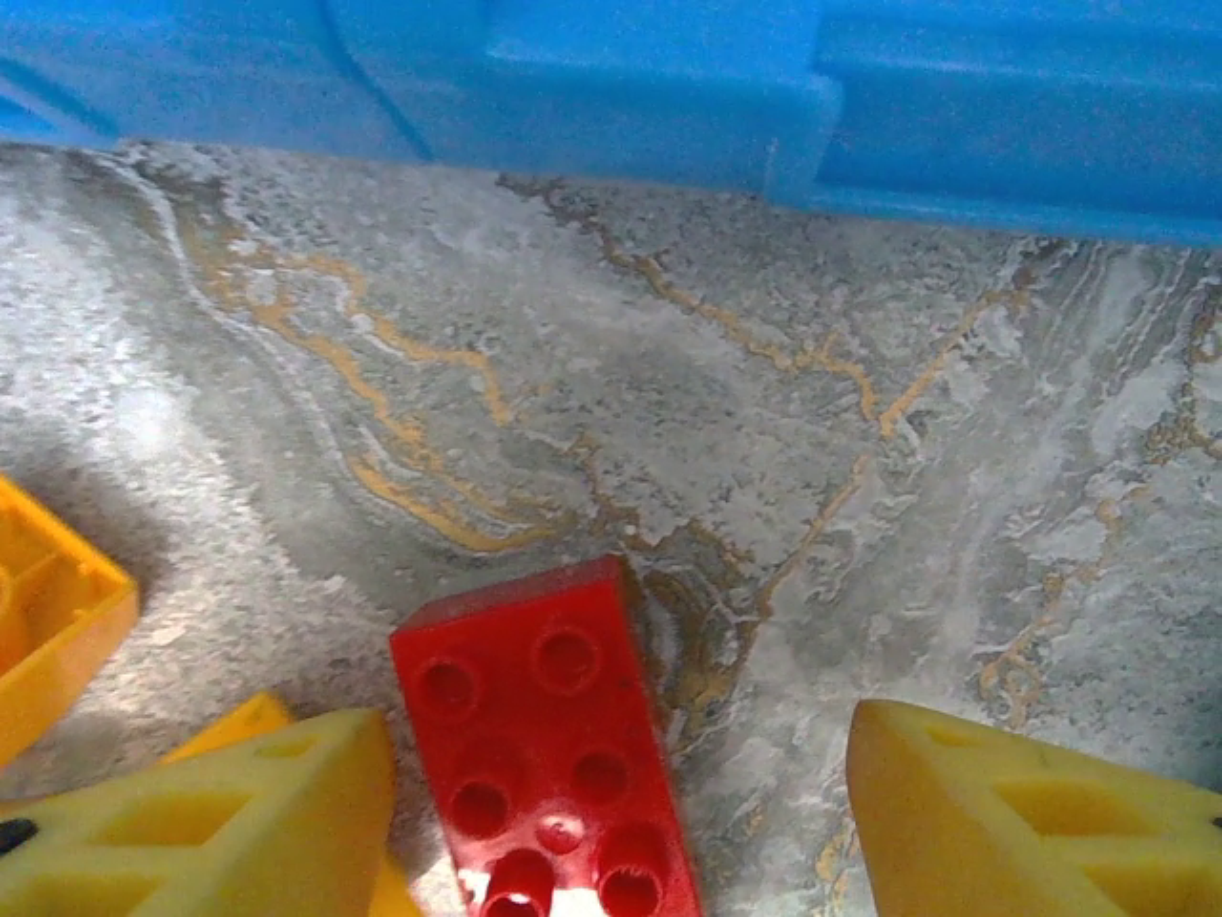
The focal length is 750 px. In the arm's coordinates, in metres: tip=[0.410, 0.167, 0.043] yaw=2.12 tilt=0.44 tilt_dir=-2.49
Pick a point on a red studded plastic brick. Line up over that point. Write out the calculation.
Red studded plastic brick: at (545, 747)
Going straight down, the gripper lands at: (622, 734)
Gap right in the picture ≈ -0.010 m
Gap up in the picture ≈ -0.002 m
Picture right, in the arm's axes = (cos(yaw), sin(yaw)) = (cos(2.12), sin(2.12)) = (-0.522, 0.853)
Picture up, in the arm's axes = (-sin(yaw), cos(yaw)) = (-0.853, -0.522)
Move = gap right × picture right + gap up × picture up = -0.010 × (-0.522, 0.853) + (-0.002) × (-0.853, -0.522) = (0.007, -0.007) m
Target = tip + move = (0.410, 0.167) + (0.007, -0.007) = (0.417, 0.160) m
Distance to move = √(0.007² + (-0.007)²) = 0.010 m
Lined up before moving (within 0.02 m)? 0.010 < 0.02, so yes
